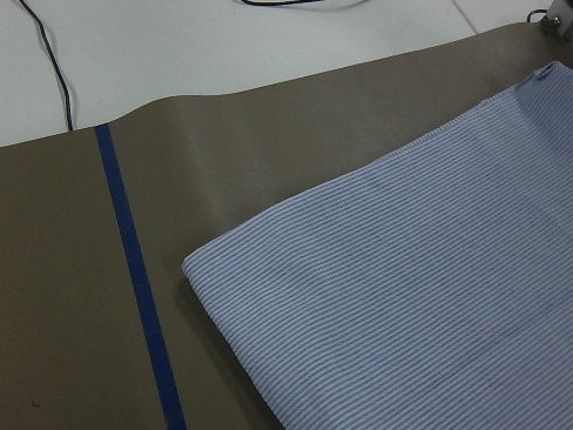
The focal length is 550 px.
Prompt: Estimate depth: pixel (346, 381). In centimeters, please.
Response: 30.3

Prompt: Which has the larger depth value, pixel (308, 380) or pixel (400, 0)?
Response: pixel (400, 0)

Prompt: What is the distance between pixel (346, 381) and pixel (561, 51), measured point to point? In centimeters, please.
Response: 32.5

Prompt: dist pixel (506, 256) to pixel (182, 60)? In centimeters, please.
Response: 37.4

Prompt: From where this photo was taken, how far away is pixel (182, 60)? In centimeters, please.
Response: 56.5

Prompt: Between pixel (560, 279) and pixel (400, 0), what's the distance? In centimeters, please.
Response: 40.4

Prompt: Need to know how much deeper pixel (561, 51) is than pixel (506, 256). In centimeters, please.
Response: 9.9

